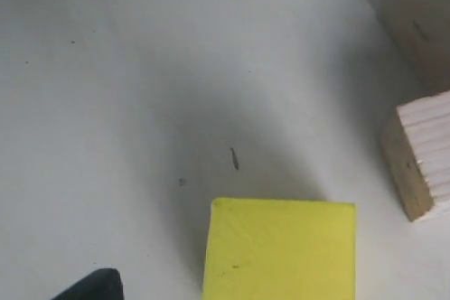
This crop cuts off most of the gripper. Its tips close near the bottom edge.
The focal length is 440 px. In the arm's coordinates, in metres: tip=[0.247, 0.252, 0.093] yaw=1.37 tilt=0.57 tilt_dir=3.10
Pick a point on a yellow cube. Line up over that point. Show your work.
Yellow cube: pixel (279, 295)
Spot straight below the gripper: (298, 288)
Gap right in the picture ≈ -0.007 m
Gap up in the picture ≈ -0.004 m
Picture right, in the arm's axes = (cos(yaw), sin(yaw)) = (cos(1.37), sin(1.37)) = (0.199, 0.980)
Picture up, in the arm's axes = (-sin(yaw), cos(yaw)) = (-0.980, 0.199)
Move = gap right × picture right + gap up × picture up = -0.007 × (0.199, 0.980) + (-0.004) × (-0.980, 0.199) = (0.003, -0.008) m
New position = tip + move = (0.247, 0.252) + (0.003, -0.008) = (0.250, 0.244) m
Distance to move = √(0.003² + (-0.008)²) = 0.009 m
Already lined up (within 0.02 m)? 0.009 < 0.02, so yes
